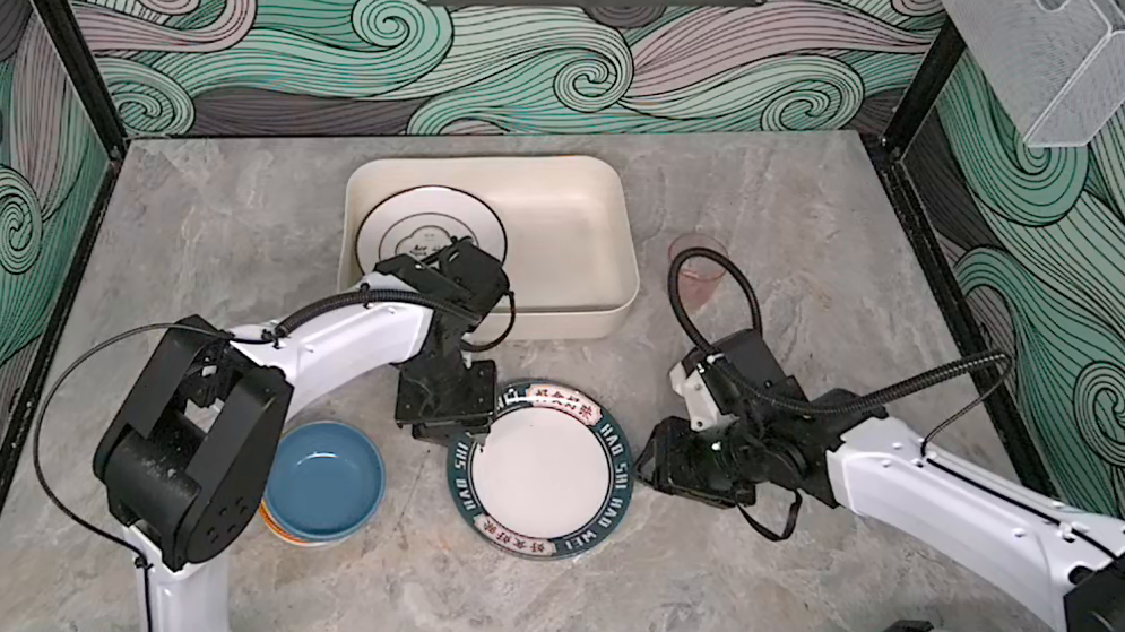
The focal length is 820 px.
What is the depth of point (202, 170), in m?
1.213
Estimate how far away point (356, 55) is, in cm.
118.9
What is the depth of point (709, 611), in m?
0.817
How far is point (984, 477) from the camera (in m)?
0.529
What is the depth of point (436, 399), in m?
0.792
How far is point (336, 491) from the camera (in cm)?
80.1
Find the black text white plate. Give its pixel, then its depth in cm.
(413, 221), 112.2 cm
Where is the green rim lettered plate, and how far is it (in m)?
(557, 475), 0.893 m
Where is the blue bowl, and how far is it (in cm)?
(328, 483), 80.2 cm
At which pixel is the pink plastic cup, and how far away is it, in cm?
(700, 284), 99.9 cm
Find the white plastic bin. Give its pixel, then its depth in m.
(571, 270), 1.088 m
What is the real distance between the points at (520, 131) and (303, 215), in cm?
36.7
